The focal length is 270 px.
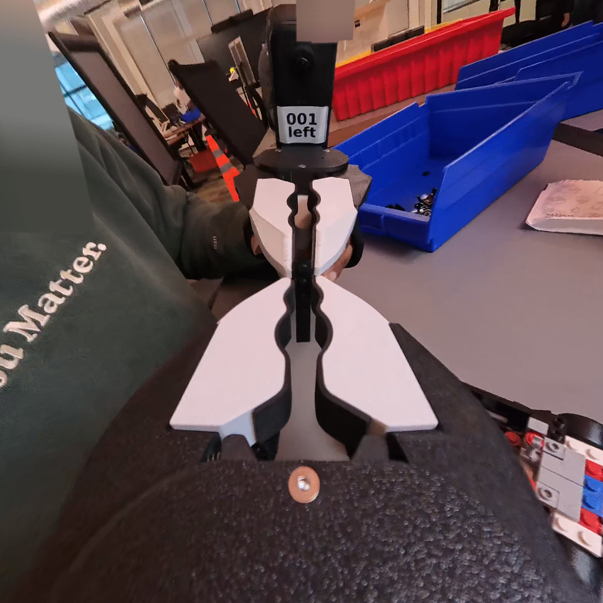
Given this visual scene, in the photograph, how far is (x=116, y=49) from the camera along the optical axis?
472.8cm

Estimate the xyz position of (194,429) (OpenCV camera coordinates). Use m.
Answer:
(-0.025, 0.030, 0.064)

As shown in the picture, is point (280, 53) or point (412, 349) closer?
point (412, 349)

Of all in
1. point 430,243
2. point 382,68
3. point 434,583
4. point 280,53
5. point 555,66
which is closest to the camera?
point 434,583

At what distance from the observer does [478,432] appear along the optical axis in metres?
0.062

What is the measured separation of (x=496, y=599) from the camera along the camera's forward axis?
0.125 feet

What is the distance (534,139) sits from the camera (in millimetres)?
331

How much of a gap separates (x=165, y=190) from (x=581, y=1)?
3.439 meters

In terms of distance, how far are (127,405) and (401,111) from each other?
55.7cm

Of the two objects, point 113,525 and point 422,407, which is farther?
point 422,407

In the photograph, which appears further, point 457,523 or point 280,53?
point 280,53

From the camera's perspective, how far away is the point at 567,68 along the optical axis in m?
0.410

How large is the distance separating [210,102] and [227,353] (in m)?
1.136

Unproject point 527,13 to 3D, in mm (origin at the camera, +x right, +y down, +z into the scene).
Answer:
(2571, -3278, 2941)

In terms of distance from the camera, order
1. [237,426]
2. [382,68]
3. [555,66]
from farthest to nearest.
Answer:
1. [382,68]
2. [555,66]
3. [237,426]

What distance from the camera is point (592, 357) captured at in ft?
0.622

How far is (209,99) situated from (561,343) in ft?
3.776

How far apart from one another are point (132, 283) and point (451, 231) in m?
0.349

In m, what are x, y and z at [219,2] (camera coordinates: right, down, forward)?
(-1.437, -5.245, 4.596)

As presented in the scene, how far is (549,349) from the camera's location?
0.662 ft

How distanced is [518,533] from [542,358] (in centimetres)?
20.8

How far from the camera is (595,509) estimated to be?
0.408ft

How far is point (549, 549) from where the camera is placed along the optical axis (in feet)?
0.148
